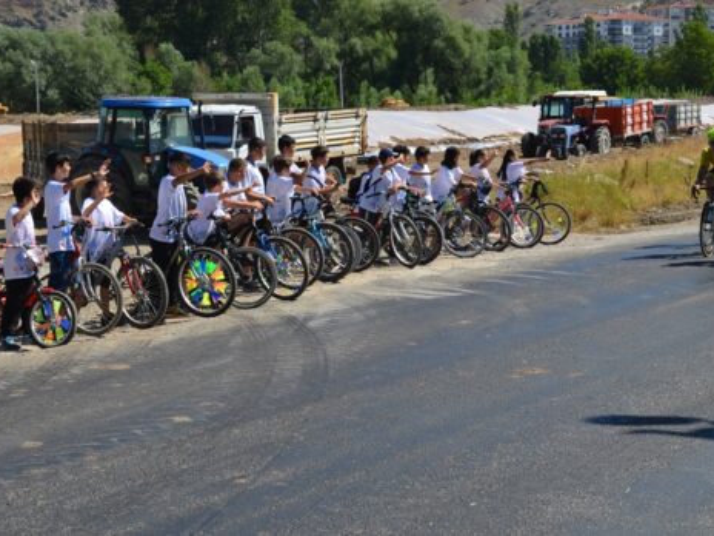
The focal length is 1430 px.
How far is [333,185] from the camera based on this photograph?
18681 millimetres

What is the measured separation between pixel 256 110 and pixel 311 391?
17.8 meters

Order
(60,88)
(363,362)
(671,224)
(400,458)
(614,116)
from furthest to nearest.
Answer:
1. (60,88)
2. (614,116)
3. (671,224)
4. (363,362)
5. (400,458)

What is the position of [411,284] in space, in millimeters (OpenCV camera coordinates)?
(689, 204, 17990)

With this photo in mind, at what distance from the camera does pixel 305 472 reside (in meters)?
8.77

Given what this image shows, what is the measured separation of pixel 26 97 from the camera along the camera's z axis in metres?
77.2

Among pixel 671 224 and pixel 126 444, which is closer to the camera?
pixel 126 444

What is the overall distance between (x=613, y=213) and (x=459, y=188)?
679 cm

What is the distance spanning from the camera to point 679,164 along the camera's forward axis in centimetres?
3697

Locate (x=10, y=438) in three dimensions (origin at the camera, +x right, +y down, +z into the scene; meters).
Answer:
(-2.35, 1.15, 9.73)

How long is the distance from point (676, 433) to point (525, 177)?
14423 millimetres

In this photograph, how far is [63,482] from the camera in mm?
8575

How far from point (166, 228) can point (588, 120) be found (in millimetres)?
34959

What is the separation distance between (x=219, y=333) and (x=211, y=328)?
1.07 feet

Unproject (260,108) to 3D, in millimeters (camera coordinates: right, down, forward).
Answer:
(-2080, -3446, 30952)

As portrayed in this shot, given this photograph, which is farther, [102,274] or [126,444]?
[102,274]

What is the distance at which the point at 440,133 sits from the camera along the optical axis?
177 feet

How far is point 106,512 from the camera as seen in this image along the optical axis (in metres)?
7.94

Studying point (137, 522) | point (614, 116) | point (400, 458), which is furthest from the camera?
point (614, 116)

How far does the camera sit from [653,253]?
2154cm

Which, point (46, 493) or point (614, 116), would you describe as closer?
point (46, 493)

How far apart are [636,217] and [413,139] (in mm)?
23303

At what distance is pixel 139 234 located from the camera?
25.8m
